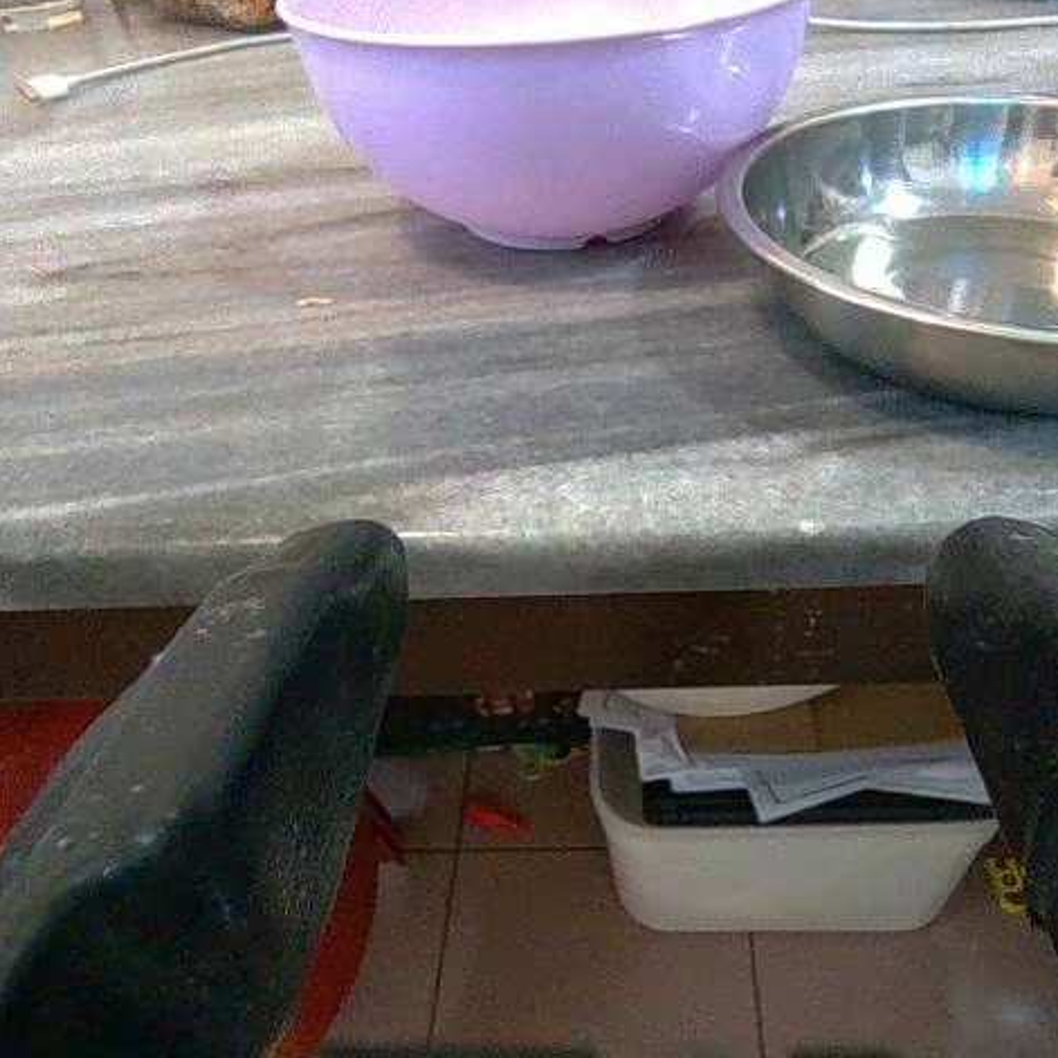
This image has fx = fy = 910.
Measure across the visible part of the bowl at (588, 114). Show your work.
Real size ≈ 11.4 cm
Endpoints: (329, 114), (771, 114)
Apparent size = 771 - 329 = 442 px
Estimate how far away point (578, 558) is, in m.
0.173
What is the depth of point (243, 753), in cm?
6.1
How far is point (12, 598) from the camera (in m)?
0.179
